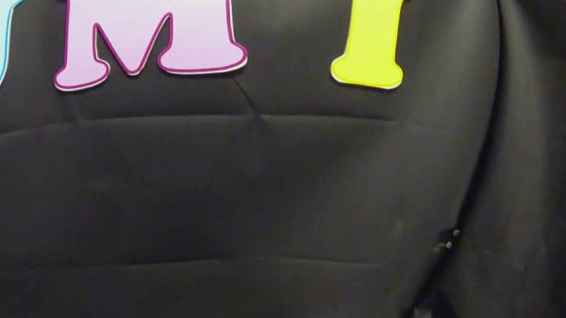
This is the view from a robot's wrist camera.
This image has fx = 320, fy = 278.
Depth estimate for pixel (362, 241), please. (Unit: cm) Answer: The camera is 68.4 cm from pixel (362, 241).
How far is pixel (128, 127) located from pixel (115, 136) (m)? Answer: Straight line: 0.032 m.
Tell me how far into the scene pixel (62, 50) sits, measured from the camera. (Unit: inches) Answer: It's 17.9 in away.
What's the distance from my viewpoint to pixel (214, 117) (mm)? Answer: Its depth is about 559 mm.
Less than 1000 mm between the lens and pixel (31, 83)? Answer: Yes
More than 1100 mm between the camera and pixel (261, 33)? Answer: No
